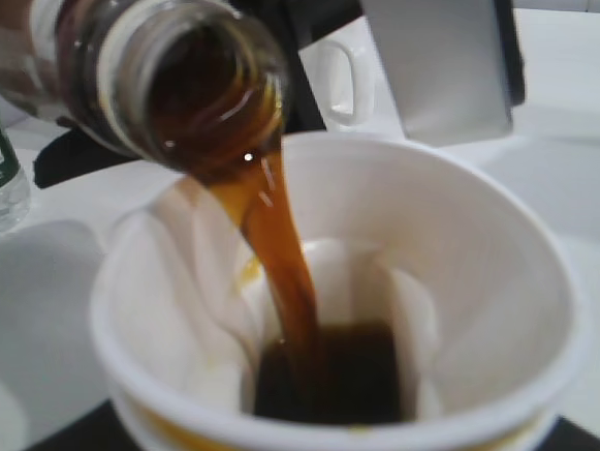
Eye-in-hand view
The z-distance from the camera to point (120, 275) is 7.8 centimetres.
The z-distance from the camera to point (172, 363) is 8.5 centimetres.
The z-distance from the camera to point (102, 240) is 26.8 centimetres.
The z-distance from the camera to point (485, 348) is 8.6 centimetres.
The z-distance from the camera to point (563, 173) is 28.6 centimetres.
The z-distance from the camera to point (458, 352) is 9.3 centimetres.
